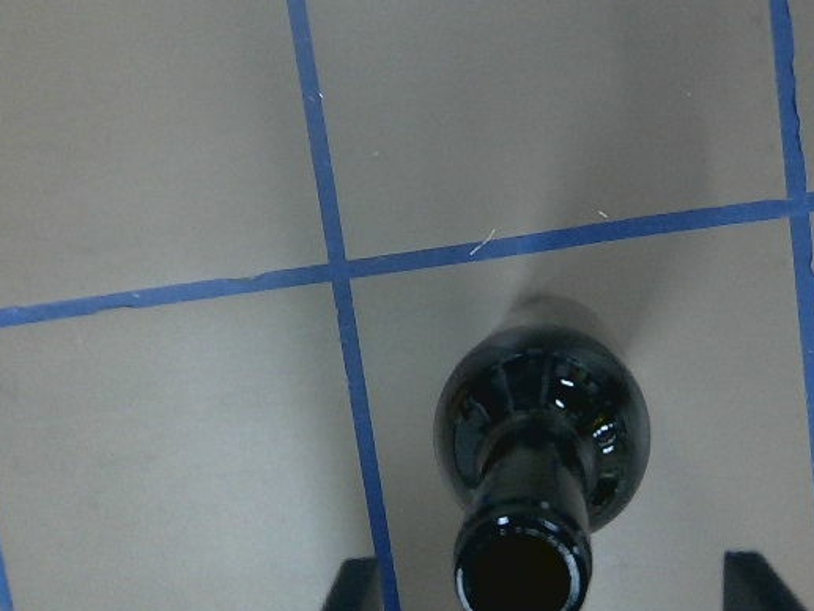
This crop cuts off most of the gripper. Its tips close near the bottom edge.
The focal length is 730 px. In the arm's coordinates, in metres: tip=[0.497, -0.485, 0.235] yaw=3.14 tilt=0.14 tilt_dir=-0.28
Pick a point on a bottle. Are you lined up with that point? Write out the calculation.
Bottle: at (542, 418)
Spot straight below the gripper: (550, 583)
Gap right in the picture ≈ -0.005 m
Gap up in the picture ≈ 0.027 m
Picture right, in the arm's axes = (cos(yaw), sin(yaw)) = (cos(3.14), sin(3.14)) = (-1.000, 0.002)
Picture up, in the arm's axes = (-sin(yaw), cos(yaw)) = (-0.002, -1.000)
Move = gap right × picture right + gap up × picture up = -0.005 × (-1.000, 0.002) + 0.027 × (-0.002, -1.000) = (0.005, -0.027) m
Goal = tip + move = (0.497, -0.485) + (0.005, -0.027) = (0.502, -0.512) m
Distance to move = √(0.005² + (-0.027)²) = 0.027 m
Lined up (within 0.02 m)? 0.027 ≥ 0.02, so no
